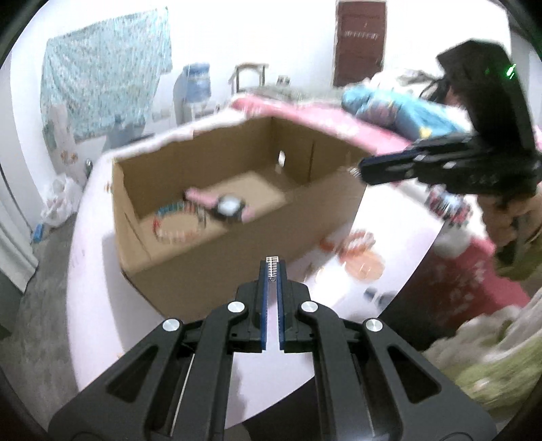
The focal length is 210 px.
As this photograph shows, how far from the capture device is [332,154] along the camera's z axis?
11.79 inches

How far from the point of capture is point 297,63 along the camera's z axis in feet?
6.890

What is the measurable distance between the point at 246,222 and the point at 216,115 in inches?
28.00

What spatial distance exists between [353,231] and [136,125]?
1.989 m

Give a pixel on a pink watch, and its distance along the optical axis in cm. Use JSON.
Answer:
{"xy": [230, 205], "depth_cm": 29.9}

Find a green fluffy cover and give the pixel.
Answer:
(491, 356)

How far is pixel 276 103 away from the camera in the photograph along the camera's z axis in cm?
71.8

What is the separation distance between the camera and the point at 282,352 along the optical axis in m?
0.169

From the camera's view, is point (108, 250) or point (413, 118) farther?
point (413, 118)

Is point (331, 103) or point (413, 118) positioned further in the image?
point (331, 103)

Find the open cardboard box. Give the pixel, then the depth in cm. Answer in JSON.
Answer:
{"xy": [237, 261], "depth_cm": 16.8}

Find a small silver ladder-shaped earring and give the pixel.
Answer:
(272, 265)

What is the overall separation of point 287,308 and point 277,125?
1.161 ft

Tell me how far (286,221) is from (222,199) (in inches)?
6.44

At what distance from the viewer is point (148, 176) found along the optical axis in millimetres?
271

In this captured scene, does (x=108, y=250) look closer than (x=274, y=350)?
No

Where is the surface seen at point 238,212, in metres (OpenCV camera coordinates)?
(-0.047, -0.005, 0.291)

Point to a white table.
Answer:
[102,305]

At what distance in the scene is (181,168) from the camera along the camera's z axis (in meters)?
0.304

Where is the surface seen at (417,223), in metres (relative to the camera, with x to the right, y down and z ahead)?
(0.244, 0.013, 0.287)

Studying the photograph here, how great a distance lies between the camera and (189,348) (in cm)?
6.1

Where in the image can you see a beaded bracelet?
(173, 222)

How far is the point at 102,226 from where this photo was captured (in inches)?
10.89
